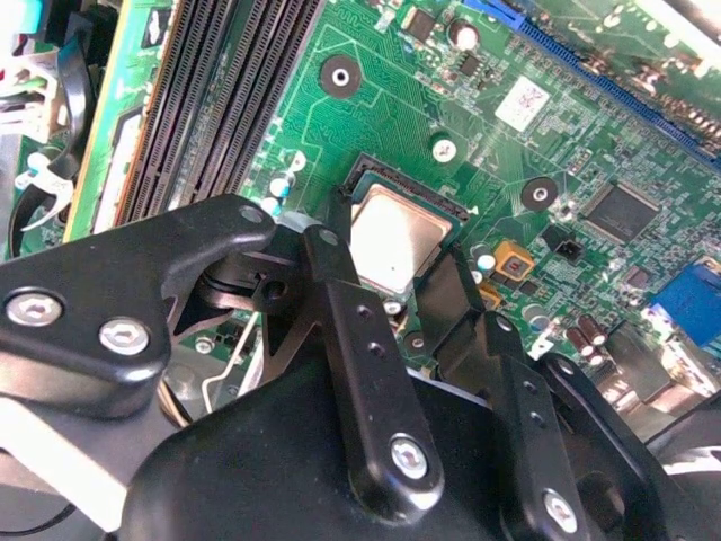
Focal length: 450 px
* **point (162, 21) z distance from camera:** 4.1 in
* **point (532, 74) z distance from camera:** 5.1 in
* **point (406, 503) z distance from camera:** 2.3 in
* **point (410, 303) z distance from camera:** 6.8 in
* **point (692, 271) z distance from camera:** 6.4 in
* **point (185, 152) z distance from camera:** 5.5 in
